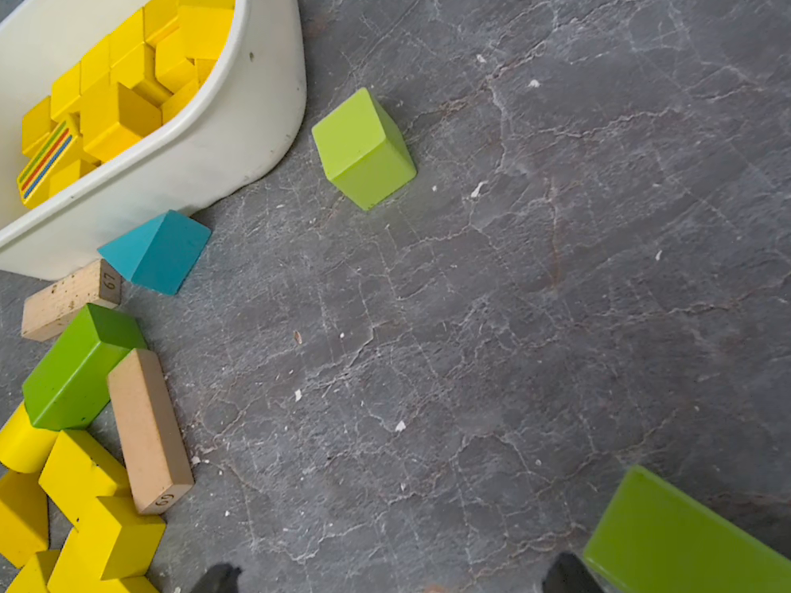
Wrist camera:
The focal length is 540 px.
After the wrist spins the camera 180 degrees about its viewing axis, where does the green bar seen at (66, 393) appear, right or left?
(A) left (B) right
B
If the green bar swapped spots with whatever lies at the centre of the frame, would the centre item head left or right?
(A) left (B) right
A
